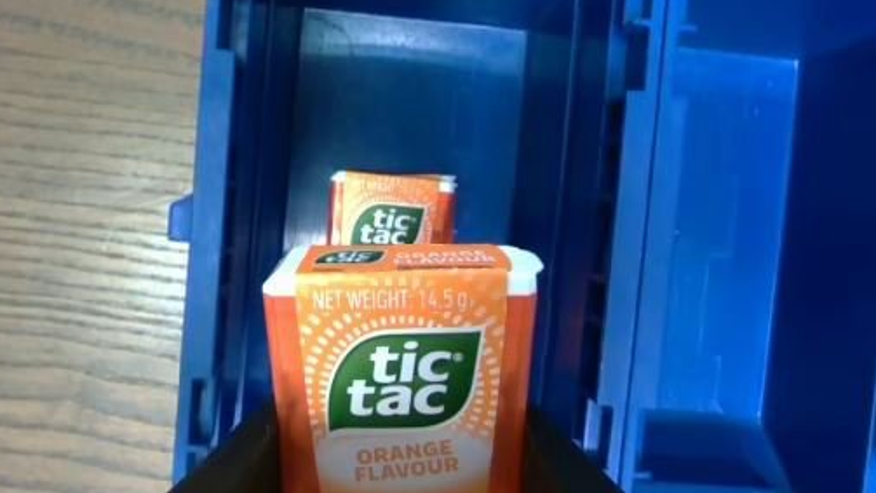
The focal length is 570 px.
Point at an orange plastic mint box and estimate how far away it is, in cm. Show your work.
Position in the image: (399, 321)
Opposite edges: (276, 391), (526, 391)
Size in pixels = 526 - 276 = 250 px
Physical size ~ 3.5 cm
Distance = focal length * physical size / size in pixels = 570 * 3.5 / 250 = 8.0 cm
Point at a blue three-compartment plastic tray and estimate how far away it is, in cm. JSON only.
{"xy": [671, 74], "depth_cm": 12.0}
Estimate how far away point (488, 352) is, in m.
0.076
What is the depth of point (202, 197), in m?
0.118
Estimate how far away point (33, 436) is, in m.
0.199
